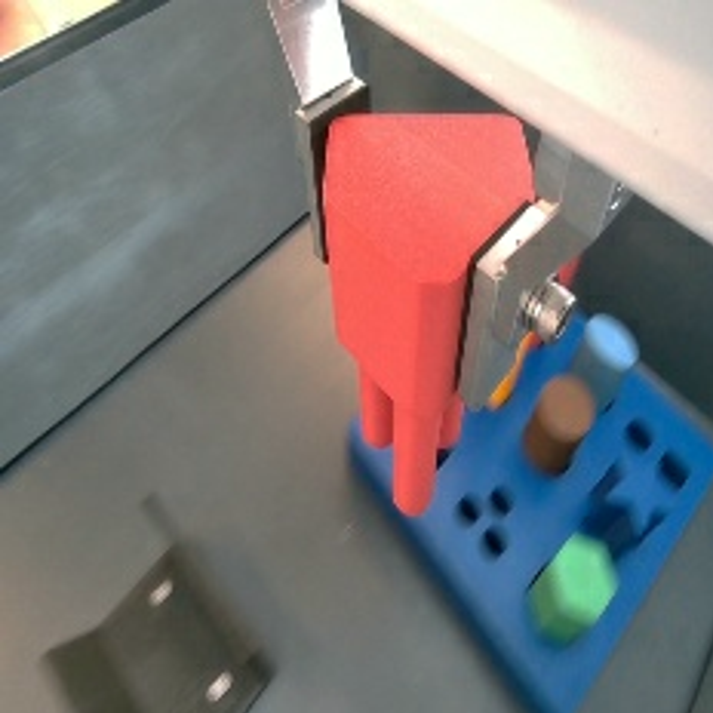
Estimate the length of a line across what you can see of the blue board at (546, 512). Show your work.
Actual size ≈ 24.2 cm
Opposite edges: (442, 586), (683, 416)
Size in pixels = √((683 - 442)² + (586 - 416)²) = 295 px
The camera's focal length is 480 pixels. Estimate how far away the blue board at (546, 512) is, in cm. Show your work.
Depth = focal length × actual size / size in pixels = 480 × 24.2 / 295 = 39.4 cm
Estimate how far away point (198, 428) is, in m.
0.452
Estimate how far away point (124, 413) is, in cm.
45.5
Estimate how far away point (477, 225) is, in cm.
11.3
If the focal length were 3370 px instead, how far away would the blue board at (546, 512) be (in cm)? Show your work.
Depth = focal length × actual size / size in pixels = 3370 × 24.2 / 295 = 276.5 cm
